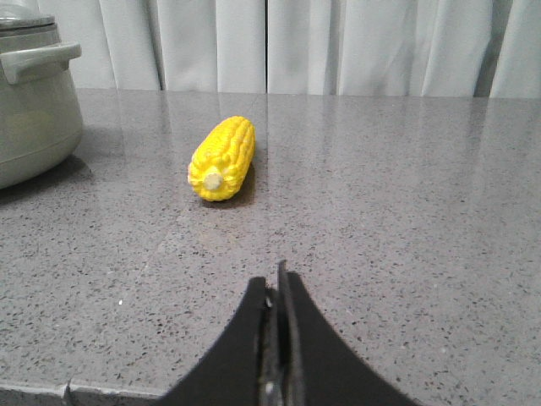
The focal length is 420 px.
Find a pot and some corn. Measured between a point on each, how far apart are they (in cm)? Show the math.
Pot: pixel (40, 112), depth ~ 36.7 cm
Corn: pixel (218, 167), depth ~ 33.6 cm
Offset across the image ~ 16.7 cm
Depth offset = 36.7 - 33.6 = 3.1 cm
Total distance = sqrt(offset across the image**2 + depth offset**2) = sqrt(16.7**2 + 3.1**2) = 17.0 cm
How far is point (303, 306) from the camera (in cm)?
9.3
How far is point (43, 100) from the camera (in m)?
0.37
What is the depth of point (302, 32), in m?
0.70
